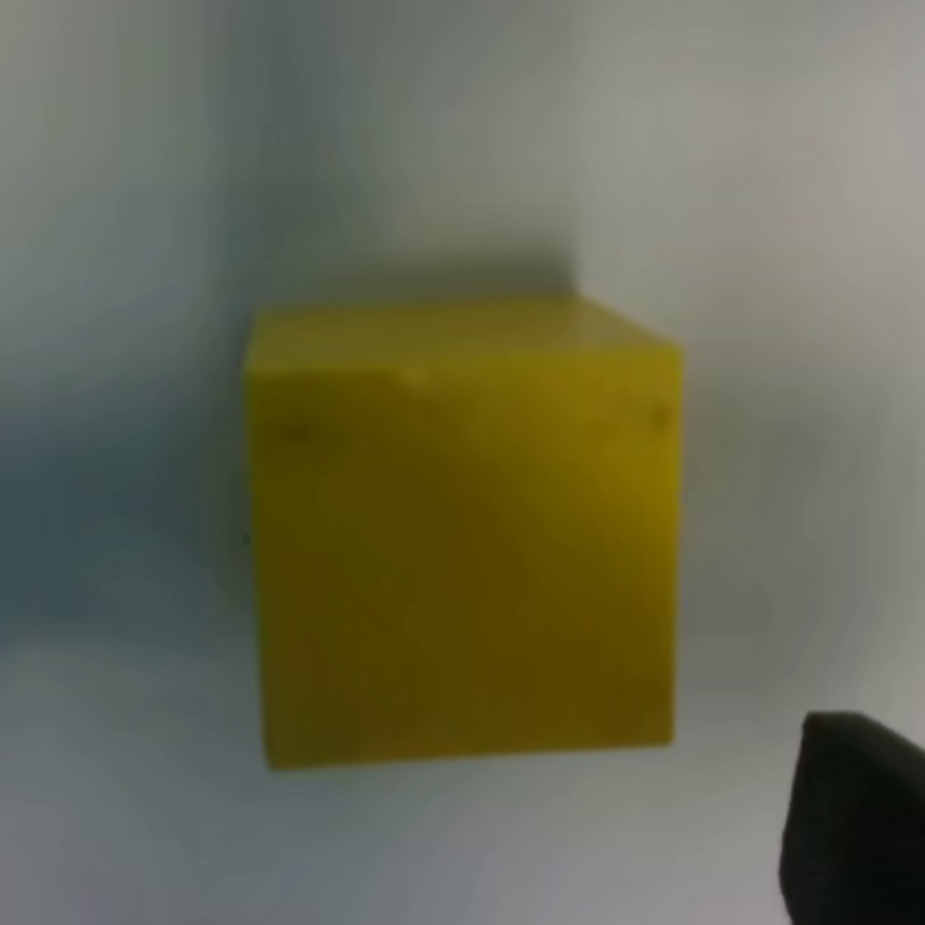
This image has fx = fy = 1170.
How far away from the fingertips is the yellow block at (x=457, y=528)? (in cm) 2.8 cm
